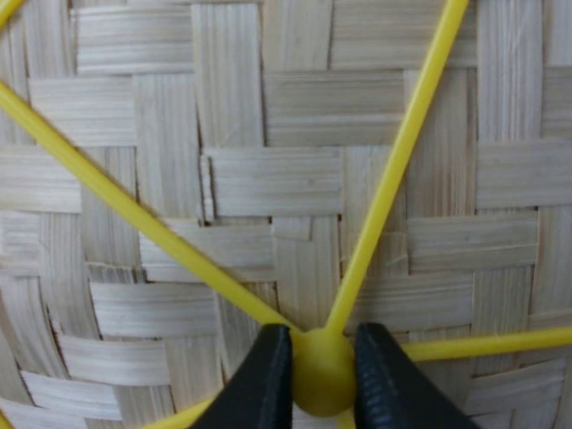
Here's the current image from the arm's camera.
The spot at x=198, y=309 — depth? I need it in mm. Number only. 126
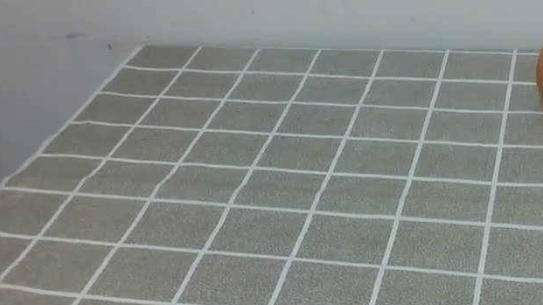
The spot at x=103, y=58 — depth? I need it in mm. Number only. 669
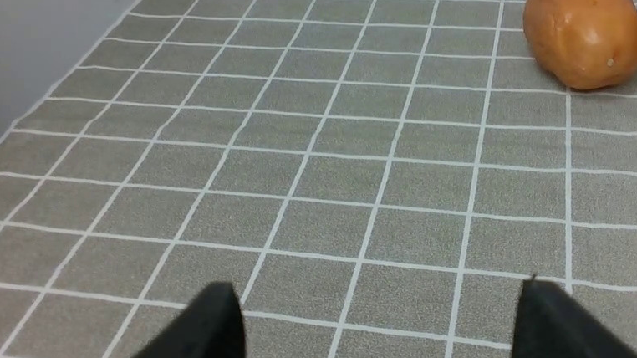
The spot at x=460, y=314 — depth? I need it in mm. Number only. 318
